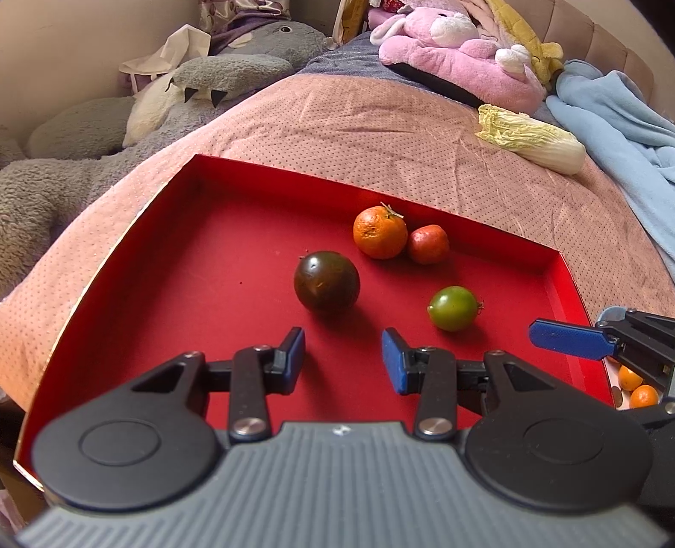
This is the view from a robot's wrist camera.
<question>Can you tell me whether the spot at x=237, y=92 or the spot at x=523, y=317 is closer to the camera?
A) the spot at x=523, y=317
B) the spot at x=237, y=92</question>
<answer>A) the spot at x=523, y=317</answer>
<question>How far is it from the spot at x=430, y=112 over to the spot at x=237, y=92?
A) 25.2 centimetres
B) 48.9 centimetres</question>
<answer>B) 48.9 centimetres</answer>
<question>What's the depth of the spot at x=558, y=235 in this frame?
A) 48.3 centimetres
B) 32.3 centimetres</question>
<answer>B) 32.3 centimetres</answer>
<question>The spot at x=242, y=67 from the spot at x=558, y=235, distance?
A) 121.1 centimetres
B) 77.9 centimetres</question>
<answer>B) 77.9 centimetres</answer>
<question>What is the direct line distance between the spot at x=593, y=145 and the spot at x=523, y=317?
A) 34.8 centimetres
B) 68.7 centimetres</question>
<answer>B) 68.7 centimetres</answer>
